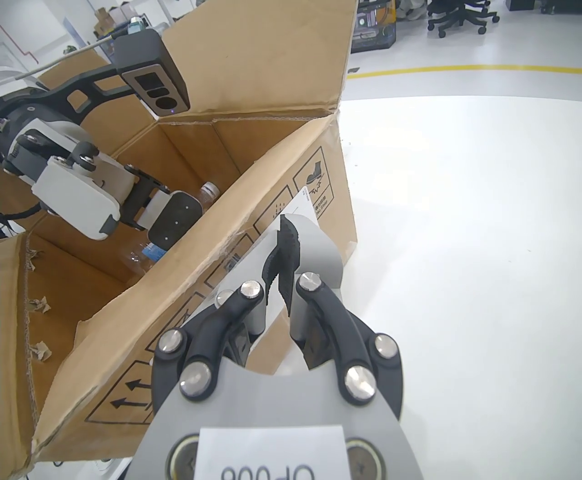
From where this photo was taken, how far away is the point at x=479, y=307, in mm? 181 mm or so.
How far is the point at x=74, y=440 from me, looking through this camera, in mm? About 90 mm.
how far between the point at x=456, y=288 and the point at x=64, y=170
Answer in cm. About 30.1 cm apart.
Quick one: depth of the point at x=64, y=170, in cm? Somewhere near 10.2 cm.
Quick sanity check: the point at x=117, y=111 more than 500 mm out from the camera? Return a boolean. False
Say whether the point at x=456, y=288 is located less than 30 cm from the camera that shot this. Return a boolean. True
